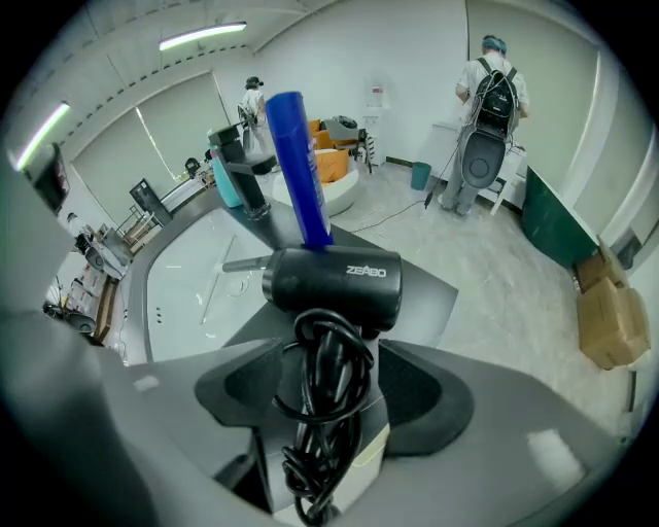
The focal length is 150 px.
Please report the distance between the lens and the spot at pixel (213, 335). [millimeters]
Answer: The depth is 235 millimeters.
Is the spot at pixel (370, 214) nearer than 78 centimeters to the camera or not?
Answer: no
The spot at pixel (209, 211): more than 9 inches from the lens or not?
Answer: yes
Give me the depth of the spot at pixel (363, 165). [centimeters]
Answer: Around 213.6 centimeters.
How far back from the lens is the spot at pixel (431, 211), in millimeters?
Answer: I'd estimate 1397 millimeters.
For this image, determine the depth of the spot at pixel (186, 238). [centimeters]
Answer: It's roughly 36.9 centimeters from the lens.
